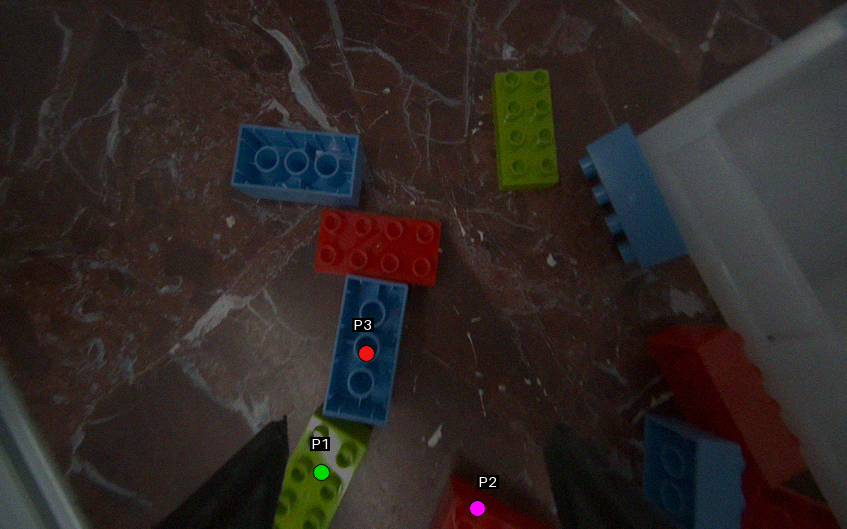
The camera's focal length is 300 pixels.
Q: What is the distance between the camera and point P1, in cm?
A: It's roughly 14.6 cm from the lens.
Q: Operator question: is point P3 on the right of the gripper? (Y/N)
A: N.
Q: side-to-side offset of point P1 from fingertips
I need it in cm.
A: Looks like 4.3 cm left.
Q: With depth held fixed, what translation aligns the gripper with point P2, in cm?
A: 3.3 cm right and 7.6 cm down in the gripper's frame.
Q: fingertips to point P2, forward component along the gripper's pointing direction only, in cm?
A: Around 1.8 cm to go.
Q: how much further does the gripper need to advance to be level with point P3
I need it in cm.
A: Roughly 5.7 cm.
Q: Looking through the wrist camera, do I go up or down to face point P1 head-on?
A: Down, in its own frame.
